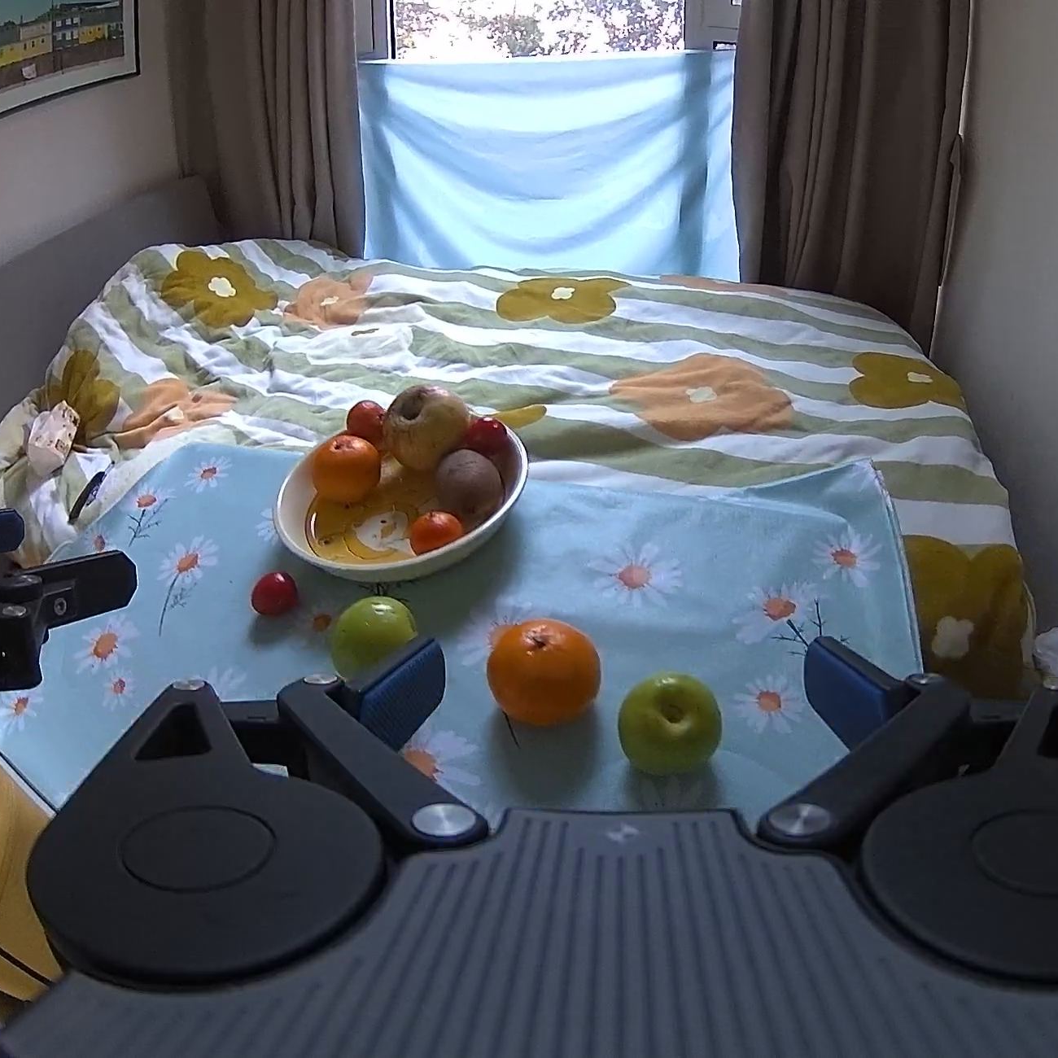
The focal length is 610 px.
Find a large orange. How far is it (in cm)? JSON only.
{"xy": [542, 666], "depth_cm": 29.2}
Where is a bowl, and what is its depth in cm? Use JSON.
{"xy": [294, 501], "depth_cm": 42.4}
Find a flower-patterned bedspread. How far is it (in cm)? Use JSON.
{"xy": [669, 383], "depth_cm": 96.6}
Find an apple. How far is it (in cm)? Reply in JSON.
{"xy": [669, 718], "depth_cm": 27.6}
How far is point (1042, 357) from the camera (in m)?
0.84
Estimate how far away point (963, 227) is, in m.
1.13
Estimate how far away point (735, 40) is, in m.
1.21
